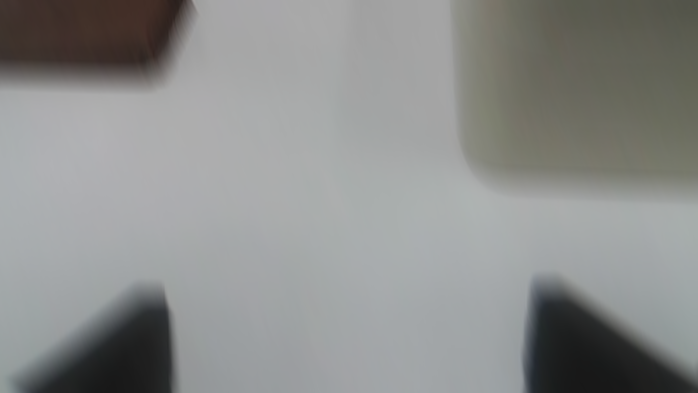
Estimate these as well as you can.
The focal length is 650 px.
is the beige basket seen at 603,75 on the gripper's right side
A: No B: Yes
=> B
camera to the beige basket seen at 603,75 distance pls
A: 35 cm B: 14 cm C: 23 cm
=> A
